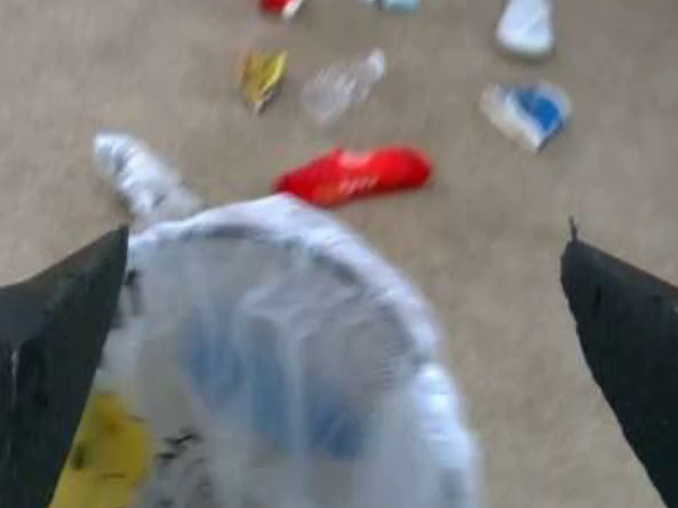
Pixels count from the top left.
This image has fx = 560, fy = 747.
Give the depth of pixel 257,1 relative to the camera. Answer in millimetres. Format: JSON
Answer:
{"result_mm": 1056}
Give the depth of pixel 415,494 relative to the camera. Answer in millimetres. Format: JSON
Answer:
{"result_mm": 293}
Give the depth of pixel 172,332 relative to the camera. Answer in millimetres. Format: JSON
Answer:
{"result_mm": 382}
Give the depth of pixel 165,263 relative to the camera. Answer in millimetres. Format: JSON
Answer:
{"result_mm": 362}
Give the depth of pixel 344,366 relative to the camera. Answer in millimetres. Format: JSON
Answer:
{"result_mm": 356}
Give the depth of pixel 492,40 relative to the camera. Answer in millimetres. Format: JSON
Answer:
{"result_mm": 1070}
